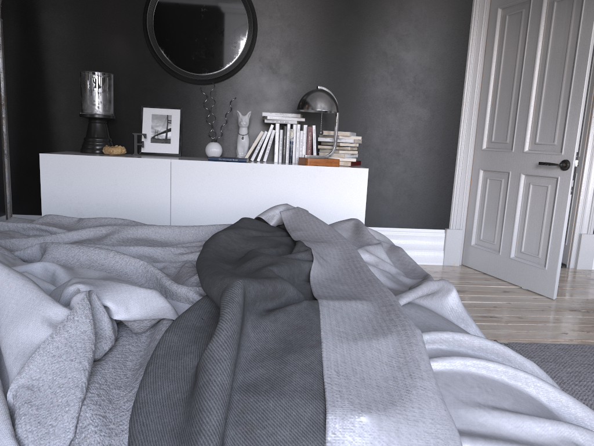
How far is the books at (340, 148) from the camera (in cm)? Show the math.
Opposite edges: (317, 147), (357, 149)
Real size ~ 33.1 cm
Size in pixels = sqrt((357 - 317)**2 + (149 - 147)**2) = 40 px
Focal length ~ 510 px
Depth = focal length * real size / size in pixels = 510 * 33.1 / 40 = 422.0 cm
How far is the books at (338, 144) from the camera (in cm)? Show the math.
Opposite edges: (320, 143), (358, 145)
Real size ~ 31.7 cm
Size in pixels = sqrt((358 - 320)**2 + (145 - 143)**2) = 38 px
Depth = focal length * real size / size in pixels = 510 * 31.7 / 38 = 425.4 cm
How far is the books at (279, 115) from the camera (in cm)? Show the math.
Opposite edges: (262, 114), (301, 115)
Real size ~ 32.2 cm
Size in pixels = sqrt((301 - 262)**2 + (115 - 114)**2) = 39 px
Depth = focal length * real size / size in pixels = 510 * 32.2 / 39 = 421.1 cm
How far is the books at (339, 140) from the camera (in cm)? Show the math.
Opposite edges: (318, 137), (361, 142)
Real size ~ 35.9 cm
Size in pixels = sqrt((361 - 318)**2 + (142 - 137)**2) = 43 px
Depth = focal length * real size / size in pixels = 510 * 35.9 / 43 = 425.8 cm
